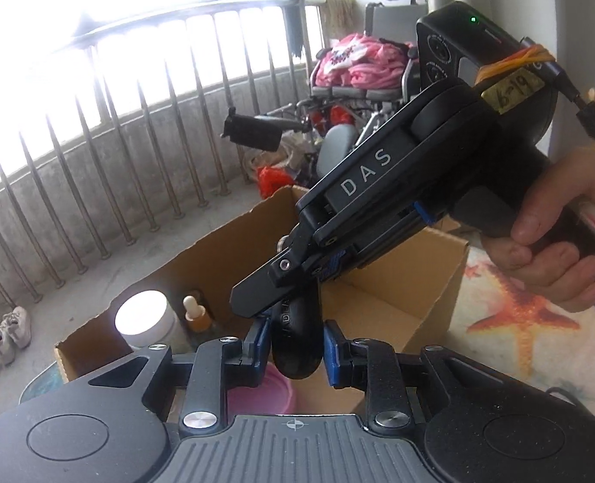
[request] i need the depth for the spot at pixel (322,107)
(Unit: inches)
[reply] About 52.0 in
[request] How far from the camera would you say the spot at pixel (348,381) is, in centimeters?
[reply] About 9.7 cm
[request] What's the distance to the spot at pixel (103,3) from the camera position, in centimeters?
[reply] About 94.1 cm
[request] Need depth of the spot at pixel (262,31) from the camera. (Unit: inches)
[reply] About 53.5 in
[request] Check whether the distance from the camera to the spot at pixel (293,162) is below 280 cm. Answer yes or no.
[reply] Yes
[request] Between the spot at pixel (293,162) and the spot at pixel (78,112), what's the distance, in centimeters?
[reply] About 98.6 cm
